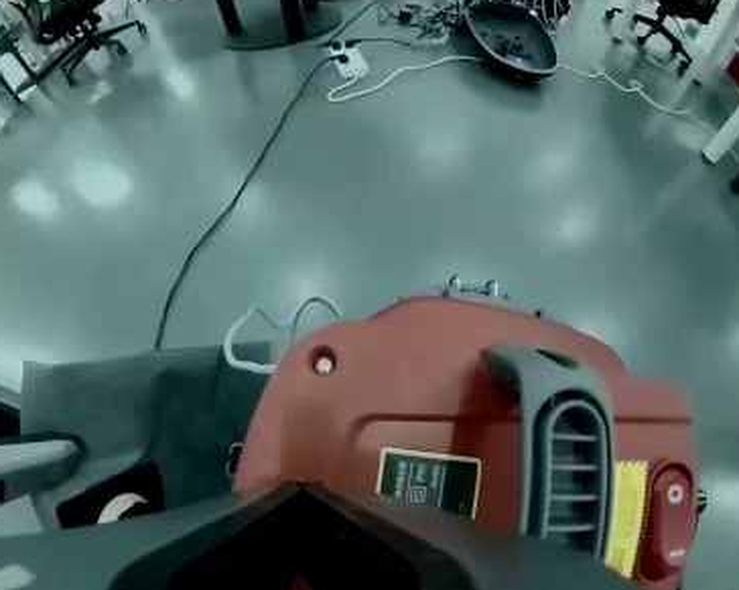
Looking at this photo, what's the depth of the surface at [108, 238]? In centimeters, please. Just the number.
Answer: 67.0
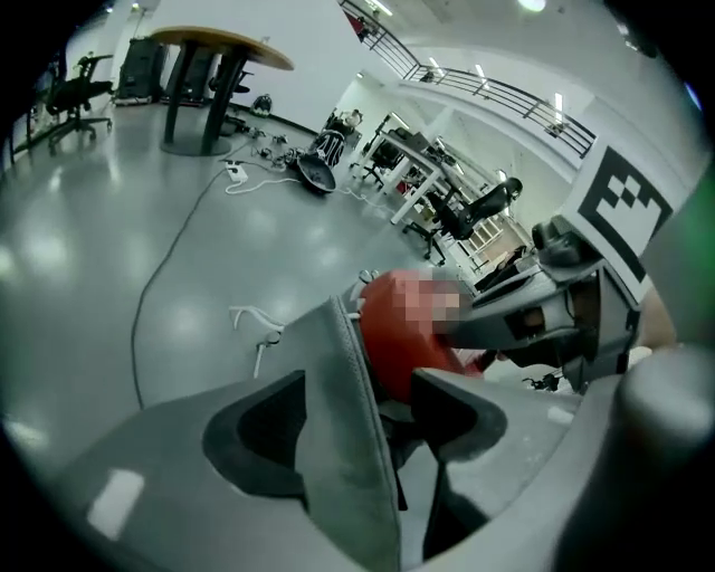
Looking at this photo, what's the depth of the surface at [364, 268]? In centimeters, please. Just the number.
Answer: 95.2
